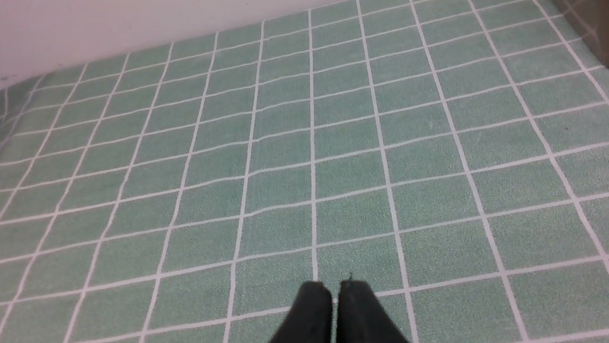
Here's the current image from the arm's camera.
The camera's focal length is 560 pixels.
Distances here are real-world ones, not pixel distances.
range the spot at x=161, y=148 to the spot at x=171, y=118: 4.0 cm
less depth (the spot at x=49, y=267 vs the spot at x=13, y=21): the spot at x=49, y=267
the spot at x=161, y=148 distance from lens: 43.3 cm
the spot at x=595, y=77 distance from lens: 38.1 cm
